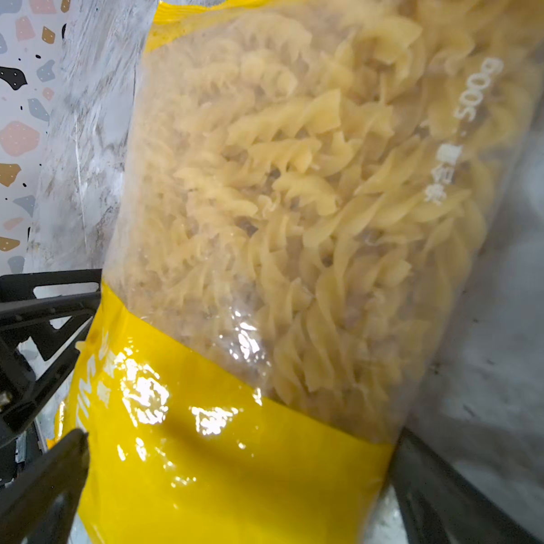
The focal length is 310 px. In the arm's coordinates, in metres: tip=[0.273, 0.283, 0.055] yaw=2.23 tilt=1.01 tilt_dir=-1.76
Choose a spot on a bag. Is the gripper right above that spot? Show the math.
Bag: pixel (328, 127)
Going straight down, the gripper lands at: (235, 444)
Gap right in the image ≈ 0.039 m
Gap up in the image ≈ 0.083 m
Image right, in the arm's axes = (cos(yaw), sin(yaw)) = (cos(2.23), sin(2.23)) = (-0.612, 0.790)
Image up, in the arm's axes = (-sin(yaw), cos(yaw)) = (-0.790, -0.612)
Move = gap right × image right + gap up × image up = 0.039 × (-0.612, 0.790) + 0.083 × (-0.790, -0.612) = (-0.089, -0.020) m
New position = tip + move = (0.273, 0.283) + (-0.089, -0.020) = (0.184, 0.263) m
Distance to move = √((-0.089)² + (-0.020)²) = 0.091 m
Lined up (within 0.02 m)? 0.091 ≥ 0.02, so no
